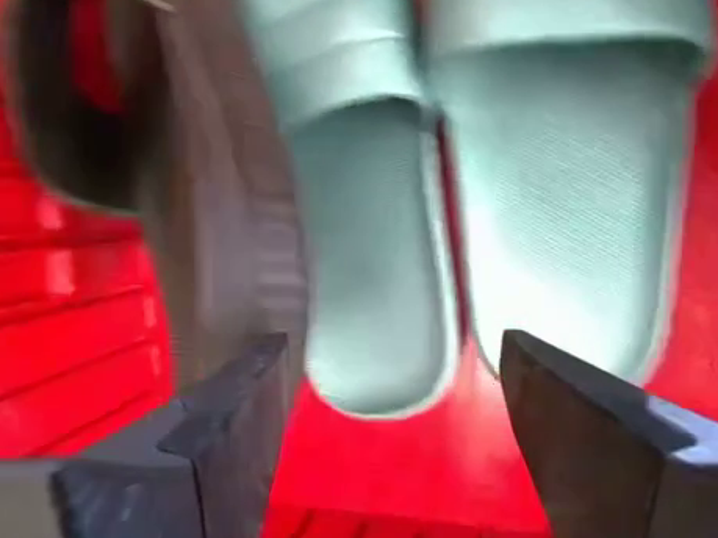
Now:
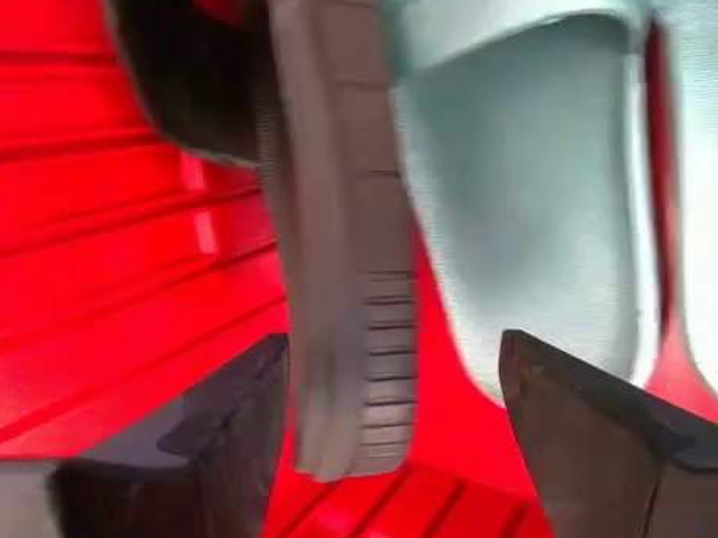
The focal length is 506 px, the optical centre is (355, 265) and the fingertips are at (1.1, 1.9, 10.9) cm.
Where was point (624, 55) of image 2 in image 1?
[419, 132]
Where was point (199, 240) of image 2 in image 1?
[49, 277]
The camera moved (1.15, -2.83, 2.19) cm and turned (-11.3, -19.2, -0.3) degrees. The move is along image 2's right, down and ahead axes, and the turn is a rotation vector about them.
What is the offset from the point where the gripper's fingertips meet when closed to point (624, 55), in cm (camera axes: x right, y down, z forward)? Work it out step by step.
Same point in image 1: (419, 132)
Lens distortion: small
Without the rotation = (419, 132) rotated by (11.3, 19.2, 0.3) degrees = (622, -5)
Shift in y = -5 - 55 = -60 px
Pixels from centre = -5 - 265 = -270 px
Depth = (focal length * move down - pixels from centre * move ahead) / shift = (506 * (-2.83) - (-270) * 2.19) / (-60) = (-1431.98 - (-591.3)) / (-60) = -840.68 / (-60) = 14.0 cm
Right of the camera = (x - centre x) * depth / focal length = (624 - 355) * 14.0 / 506 = 7.4 cm
Down from the camera = (y - centre y) * depth / focal length = (55 - 265) * 14.0 / 506 = -5.8 cm
From the fingertips = (right, down, depth) - fingertips = (7.4, -5.8, 14.0) - (1.1, 1.9, 10.9) = (6.3, -7.7, 3.1) cm
Between the fingers? no
